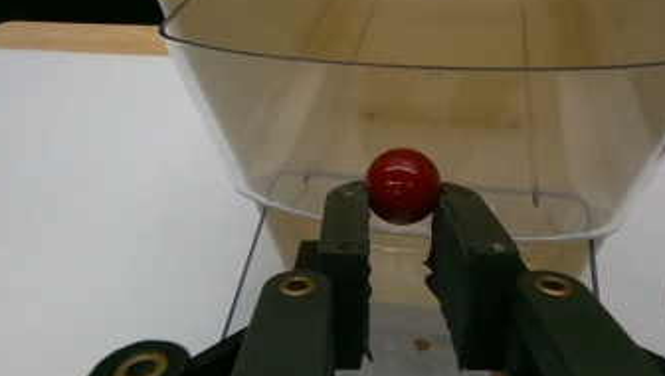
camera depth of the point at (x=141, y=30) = 52 centimetres
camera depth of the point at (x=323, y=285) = 7 centimetres
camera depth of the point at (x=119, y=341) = 24 centimetres
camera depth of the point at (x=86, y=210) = 31 centimetres
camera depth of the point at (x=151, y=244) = 28 centimetres
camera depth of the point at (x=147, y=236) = 29 centimetres
